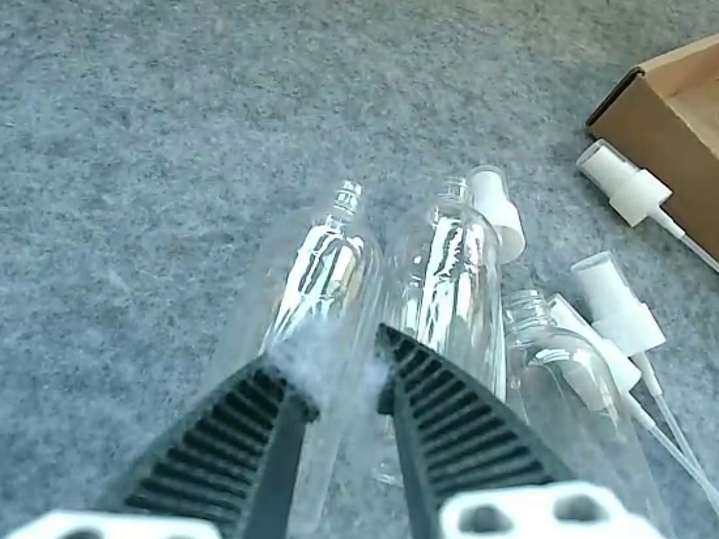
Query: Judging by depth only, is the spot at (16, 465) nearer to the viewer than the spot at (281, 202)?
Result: Yes.
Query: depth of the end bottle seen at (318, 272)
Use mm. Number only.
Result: 169
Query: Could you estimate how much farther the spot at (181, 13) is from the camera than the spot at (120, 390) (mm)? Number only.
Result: 90
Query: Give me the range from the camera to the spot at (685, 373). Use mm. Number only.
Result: 248
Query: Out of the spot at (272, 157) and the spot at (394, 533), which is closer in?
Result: spot at (394, 533)
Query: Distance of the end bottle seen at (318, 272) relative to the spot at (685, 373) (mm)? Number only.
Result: 172
